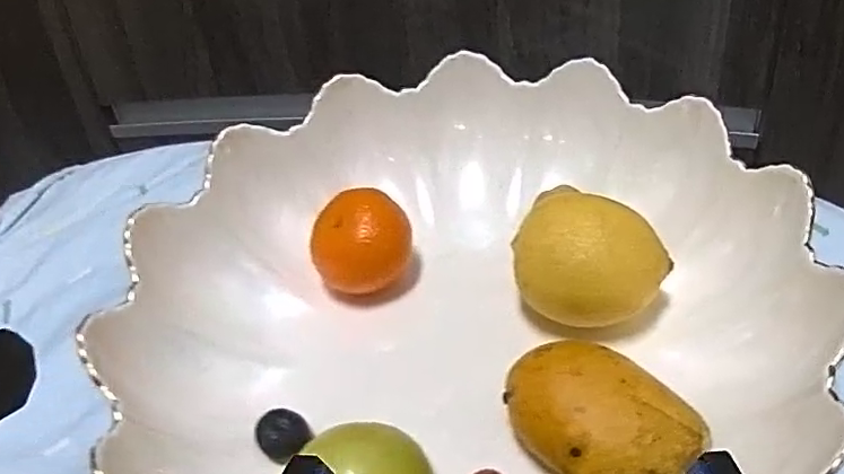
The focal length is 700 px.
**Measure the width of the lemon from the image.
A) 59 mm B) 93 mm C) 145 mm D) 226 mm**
A)

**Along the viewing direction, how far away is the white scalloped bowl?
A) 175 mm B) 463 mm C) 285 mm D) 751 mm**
C)

